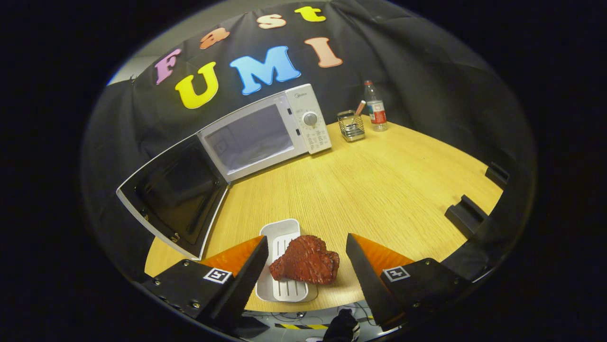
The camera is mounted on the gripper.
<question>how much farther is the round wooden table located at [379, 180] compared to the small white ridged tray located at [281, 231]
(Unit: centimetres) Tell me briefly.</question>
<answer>by 4.5 cm</answer>
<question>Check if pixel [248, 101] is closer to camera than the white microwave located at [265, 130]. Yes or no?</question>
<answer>No.</answer>
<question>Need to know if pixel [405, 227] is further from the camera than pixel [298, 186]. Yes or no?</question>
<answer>No.</answer>
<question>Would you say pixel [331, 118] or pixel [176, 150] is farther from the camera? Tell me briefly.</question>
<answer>It would be pixel [331, 118].</answer>
